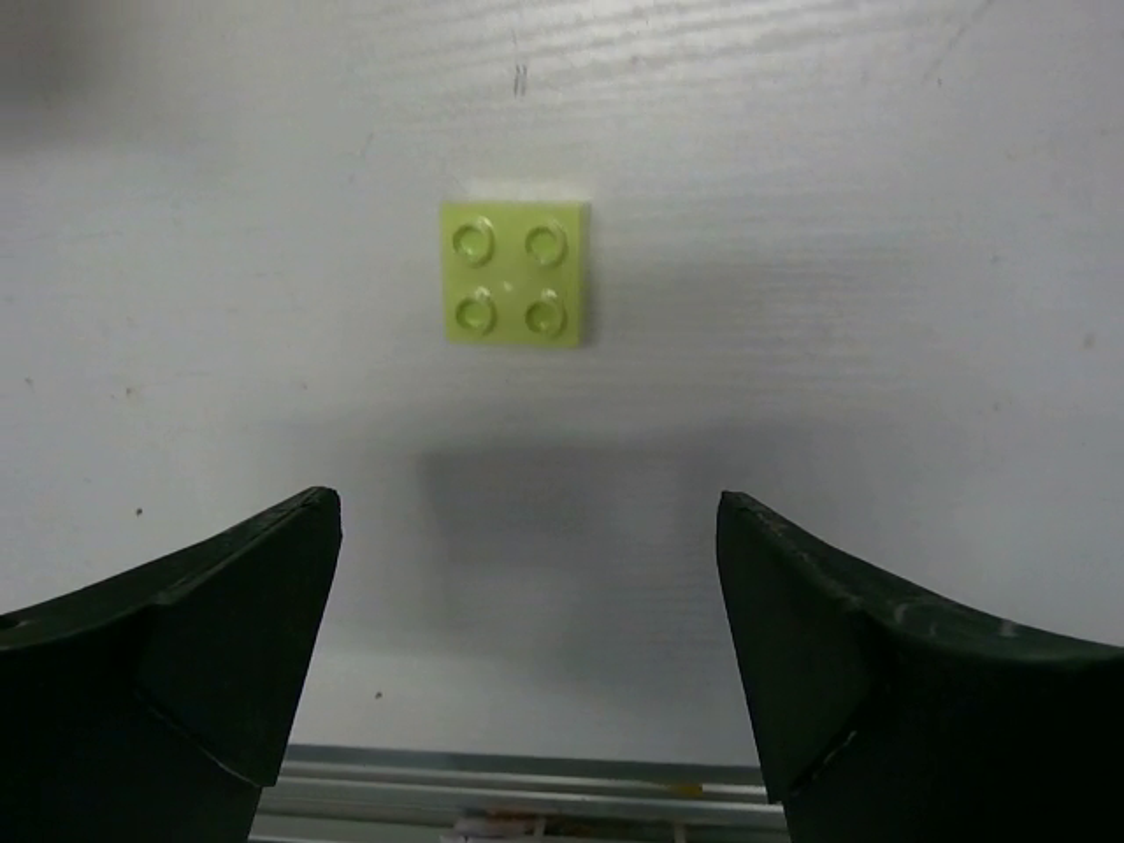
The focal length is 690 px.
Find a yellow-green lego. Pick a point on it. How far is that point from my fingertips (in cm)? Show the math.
Where the fingertips would meet: pixel (523, 506), depth ≈ 14.9 cm
Yellow-green lego: pixel (513, 255), depth ≈ 15.2 cm
Forward = object depth - fingertip depth = 15.2 - 14.9 = 0.3 cm
Right of the fingertips ≈ -0.2 cm
Down from the fingertips ≈ -5.5 cm
Total distance = sqrt(forward^2 + right^2 + down^2) = sqrt(0.3^2 + (-0.2)^2 + (-5.5)^2) = 5.5 cm
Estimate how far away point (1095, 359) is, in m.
0.158
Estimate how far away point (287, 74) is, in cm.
16.3
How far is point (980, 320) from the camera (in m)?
0.159
